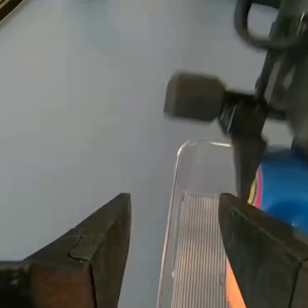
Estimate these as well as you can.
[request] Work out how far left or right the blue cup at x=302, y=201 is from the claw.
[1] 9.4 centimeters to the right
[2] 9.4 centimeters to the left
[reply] [1]
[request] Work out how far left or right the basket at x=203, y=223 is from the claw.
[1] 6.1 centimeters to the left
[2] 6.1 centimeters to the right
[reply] [2]
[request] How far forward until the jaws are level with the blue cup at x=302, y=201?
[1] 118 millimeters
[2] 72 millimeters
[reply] [2]
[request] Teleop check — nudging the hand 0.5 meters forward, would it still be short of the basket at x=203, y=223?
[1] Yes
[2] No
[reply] [2]
